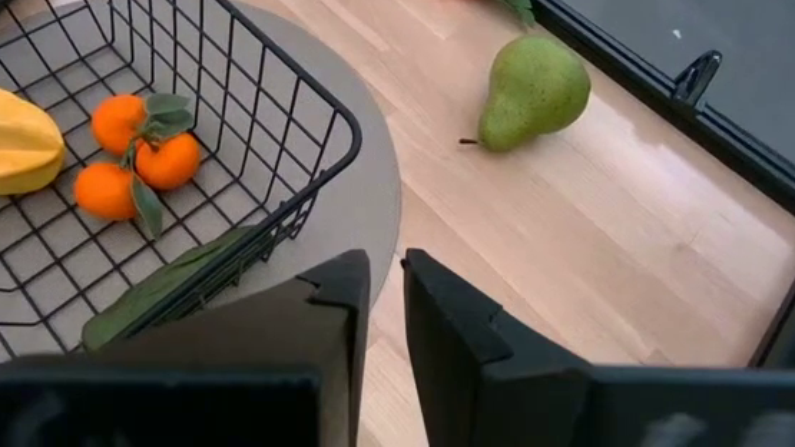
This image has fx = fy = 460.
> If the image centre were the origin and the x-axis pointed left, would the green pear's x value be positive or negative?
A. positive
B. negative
B
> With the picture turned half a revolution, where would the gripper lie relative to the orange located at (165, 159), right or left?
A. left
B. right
A
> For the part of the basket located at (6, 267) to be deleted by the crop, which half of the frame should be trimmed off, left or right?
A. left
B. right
A
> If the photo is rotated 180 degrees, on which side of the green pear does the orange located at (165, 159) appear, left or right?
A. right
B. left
A
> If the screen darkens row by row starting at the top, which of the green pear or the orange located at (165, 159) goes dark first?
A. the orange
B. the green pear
B
